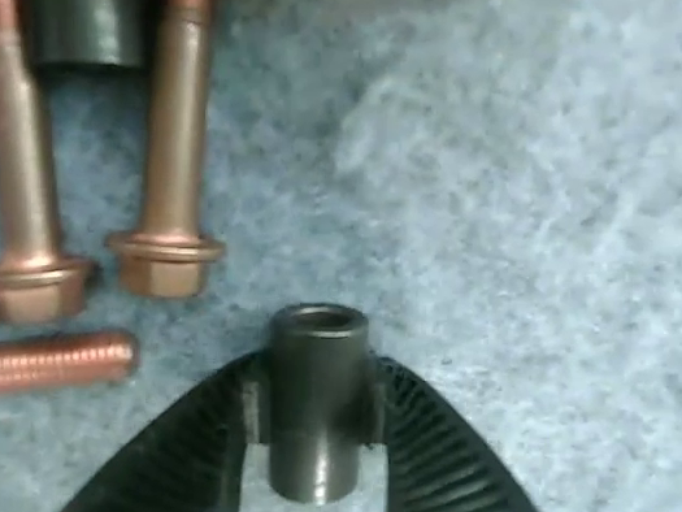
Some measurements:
> How far would I have to move to get from the short black sleeve at <318, 347> to pixel <252, 311> in a straight line? Round it.
They're about 2 centimetres apart.
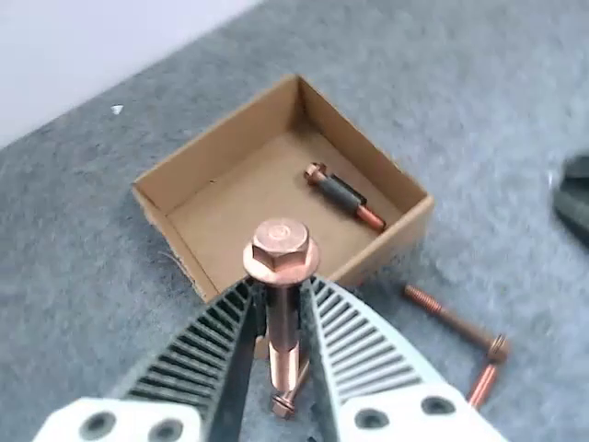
> How far would I have to move to get from the copper-coloured hex-head bolt at <281, 253> to pixel <103, 389> in a straight line? Round it.
They're about 26 centimetres apart.
